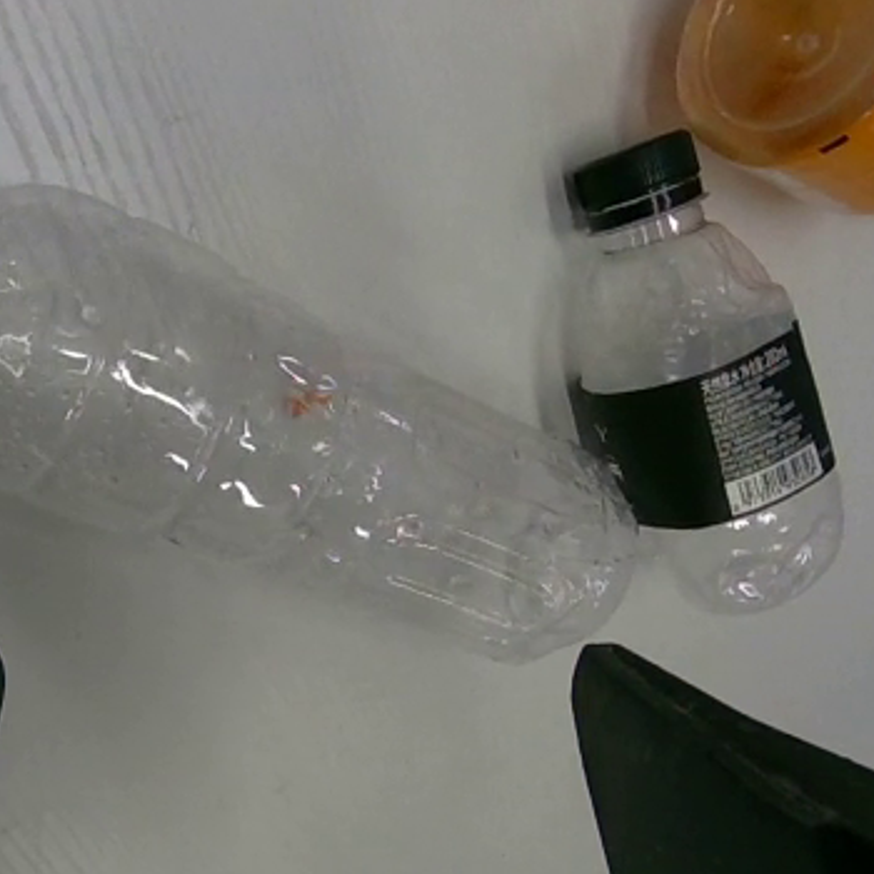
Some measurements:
Query: In top-left-origin pixel coordinates, would checking whether the y of the black-labelled bottle at (695, 395) is below the y of the orange bottle at (845, 66) numerically return true? Answer in JSON.
Result: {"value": "no"}
Query: Which direction, right or left, would you tug the black-labelled bottle at (695, 395) to get it farther from the middle of the image? Answer in JSON.
Result: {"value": "right"}
Query: Mirror this picture across its vertical midline: is the orange bottle at (845, 66) now right or left of centre? Answer in JSON.
Result: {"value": "left"}
Query: After a quarter turn counterclockwise, is the black-labelled bottle at (695, 395) above or below the orange bottle at (845, 66)? Answer in JSON.
Result: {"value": "below"}
